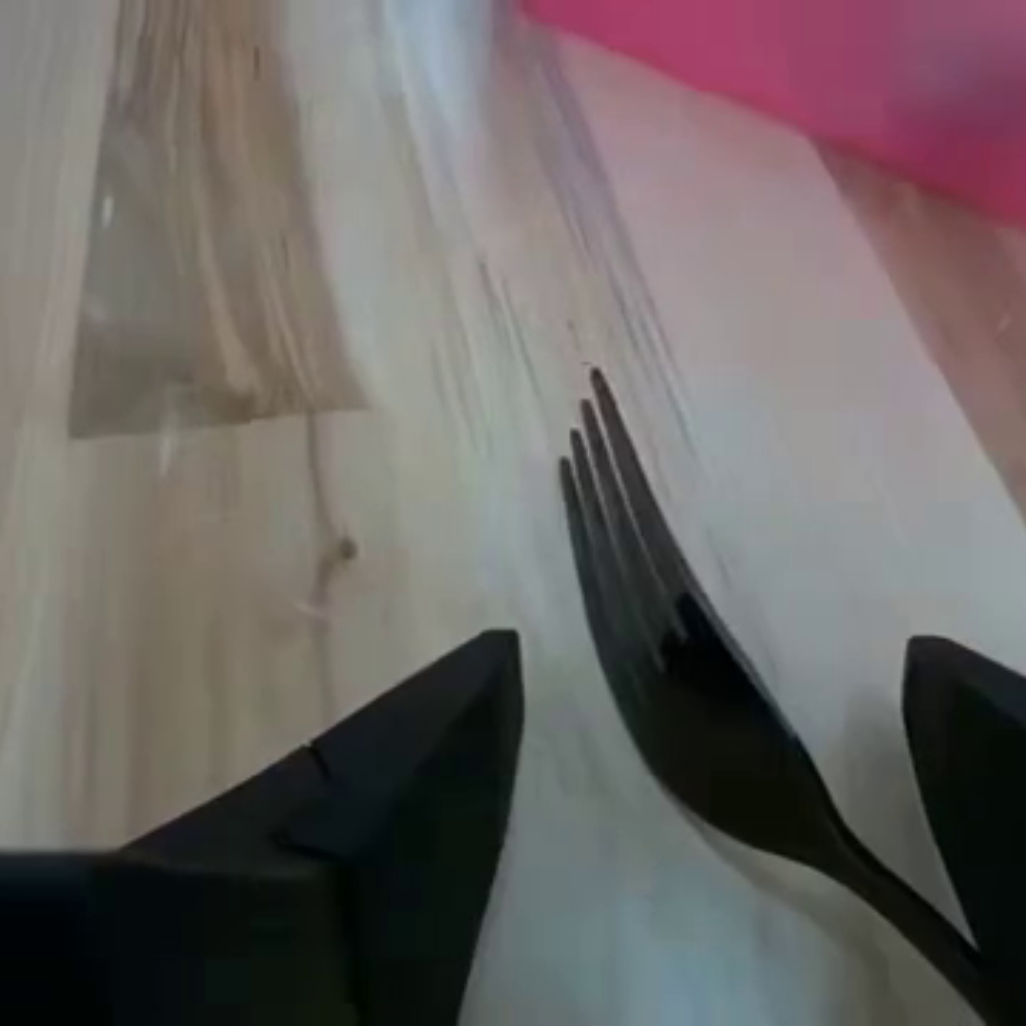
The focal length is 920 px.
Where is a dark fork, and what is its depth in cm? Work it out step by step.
Location: (719, 745)
Endpoints: (658, 783), (776, 706)
Size in the image = √((776 - 658)² + (783 - 706)²) = 141 px
True size ≈ 1.6 cm
Distance from the camera = focal length · true size / size in the image = 920 · 1.6 / 141 = 10.4 cm
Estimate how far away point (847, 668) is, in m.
0.12
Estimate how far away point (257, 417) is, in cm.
12.7
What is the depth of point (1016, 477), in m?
0.14
